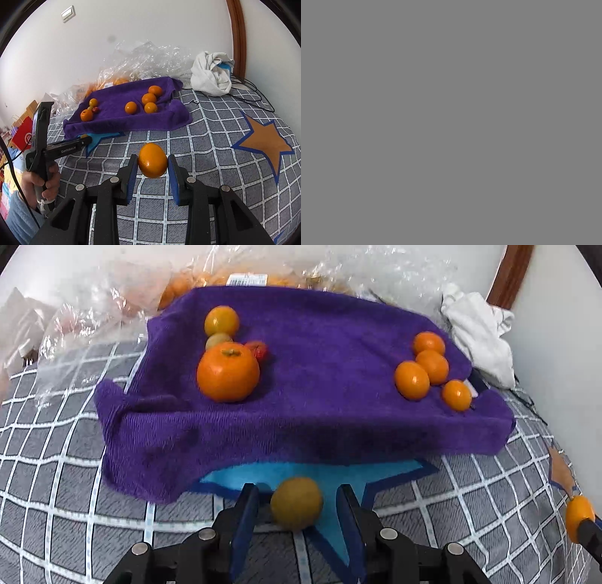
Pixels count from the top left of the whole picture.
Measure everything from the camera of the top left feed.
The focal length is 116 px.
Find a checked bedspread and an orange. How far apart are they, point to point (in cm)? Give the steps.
Checked bedspread: at (207, 143), depth ~ 19.5 cm
Orange: at (153, 160), depth ~ 10.5 cm
Difference in the image plane ~ 9.9 cm
Depth difference = 19.5 - 10.5 = 9.0 cm
Straight-line distance = sqrt(difference in the image plane**2 + depth difference**2) = sqrt(9.9**2 + 9.0**2) = 13.4 cm
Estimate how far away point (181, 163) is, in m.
0.18
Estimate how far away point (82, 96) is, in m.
0.44
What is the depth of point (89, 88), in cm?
47.1
